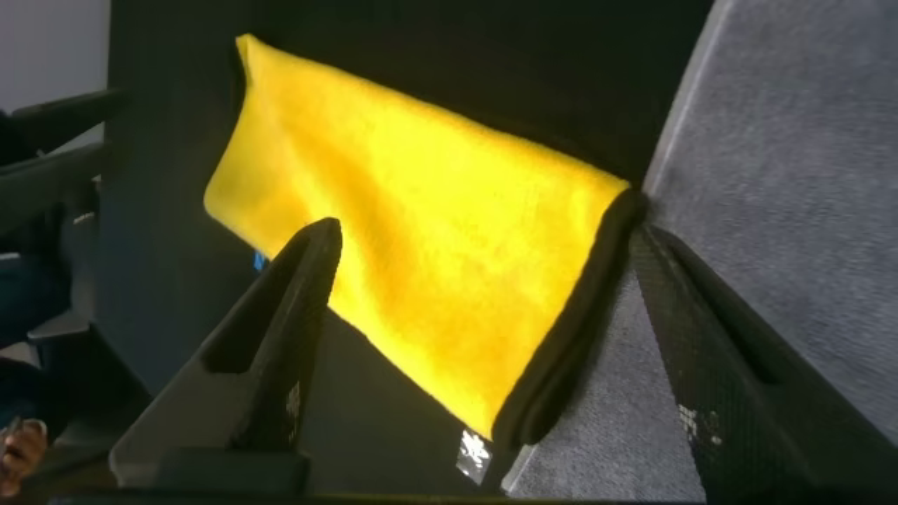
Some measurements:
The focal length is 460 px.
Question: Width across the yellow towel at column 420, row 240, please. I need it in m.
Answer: That'd be about 0.13 m.

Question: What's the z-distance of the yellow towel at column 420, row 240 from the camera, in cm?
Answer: That's 25 cm.

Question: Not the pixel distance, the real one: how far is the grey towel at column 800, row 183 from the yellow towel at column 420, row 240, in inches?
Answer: Around 6 in, point to point.

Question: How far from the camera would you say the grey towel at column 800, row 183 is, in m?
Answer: Estimated at 0.16 m.

